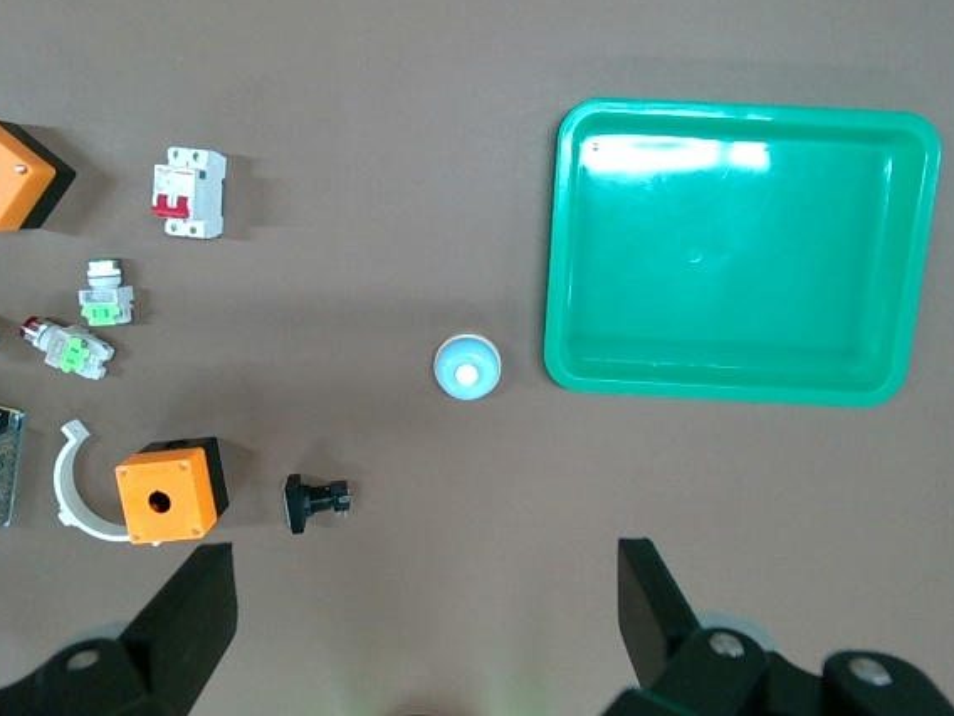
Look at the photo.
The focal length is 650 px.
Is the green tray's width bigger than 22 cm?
Yes.

